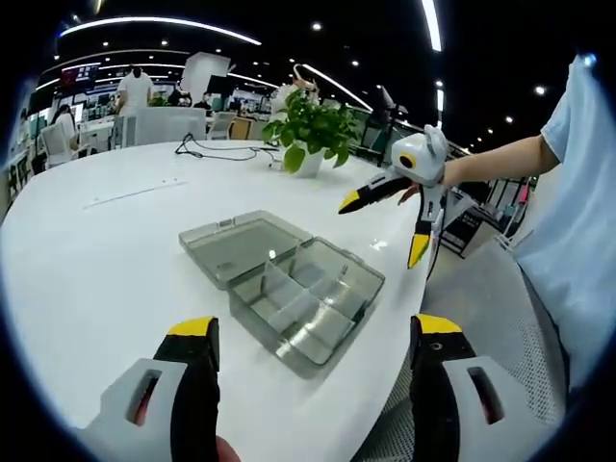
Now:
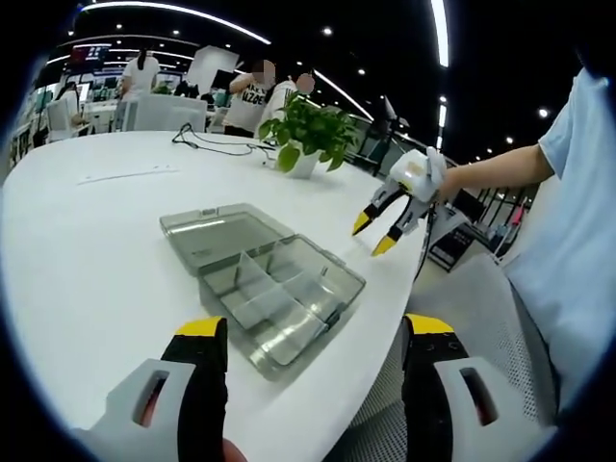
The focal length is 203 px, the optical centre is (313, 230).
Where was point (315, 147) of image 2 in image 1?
[319, 145]
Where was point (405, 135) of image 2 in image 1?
[405, 122]
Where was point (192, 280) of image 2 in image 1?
[221, 293]
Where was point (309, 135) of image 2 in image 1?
[312, 134]
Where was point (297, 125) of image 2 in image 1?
[300, 125]
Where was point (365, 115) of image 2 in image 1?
[363, 105]
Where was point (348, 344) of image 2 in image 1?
[373, 337]
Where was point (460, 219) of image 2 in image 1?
[468, 203]
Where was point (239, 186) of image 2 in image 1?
[249, 192]
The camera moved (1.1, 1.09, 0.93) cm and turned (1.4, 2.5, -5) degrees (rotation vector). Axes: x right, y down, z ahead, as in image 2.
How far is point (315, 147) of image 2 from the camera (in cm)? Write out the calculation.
Match in image 1: (319, 145)
Lens distortion: small
With the camera's turn undone = (319, 145) rotated by (-1.4, -2.5, 5) degrees = (317, 151)
Parallax in y = 151 - 147 = 4 px, too small to triangulate
Depth: about 65.5 cm
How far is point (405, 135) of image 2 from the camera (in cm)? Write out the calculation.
Match in image 1: (405, 122)
Lens distortion: too large to triangulate
Depth: about 433.8 cm
